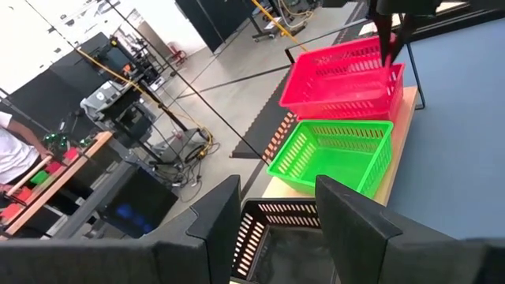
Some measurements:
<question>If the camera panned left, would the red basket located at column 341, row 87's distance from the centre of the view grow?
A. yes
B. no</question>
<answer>A. yes</answer>
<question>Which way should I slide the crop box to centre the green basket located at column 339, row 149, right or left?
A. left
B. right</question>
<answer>B. right</answer>
